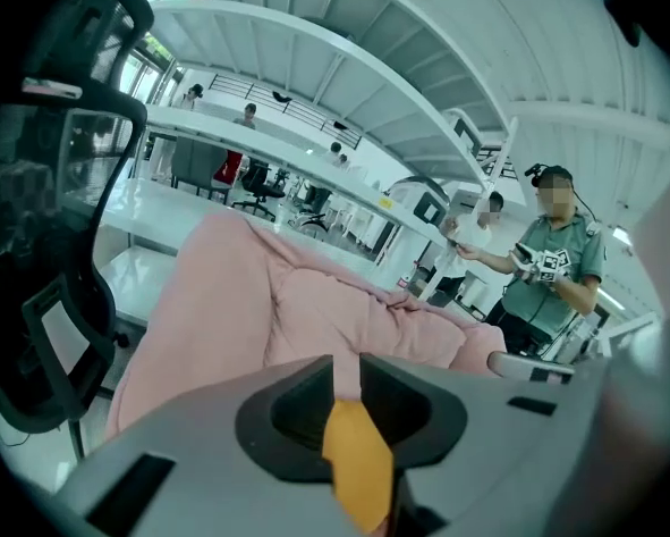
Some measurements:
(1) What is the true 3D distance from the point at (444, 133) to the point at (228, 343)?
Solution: Somewhere around 91.3 cm.
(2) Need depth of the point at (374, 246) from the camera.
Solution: Estimated at 356.1 cm.
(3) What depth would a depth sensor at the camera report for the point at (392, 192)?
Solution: Roughly 90.6 cm.
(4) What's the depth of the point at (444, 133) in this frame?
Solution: The depth is 50.9 cm.
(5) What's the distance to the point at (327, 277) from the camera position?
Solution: 23.6 cm, roughly.
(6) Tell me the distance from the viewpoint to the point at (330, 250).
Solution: Close to 114.5 cm.
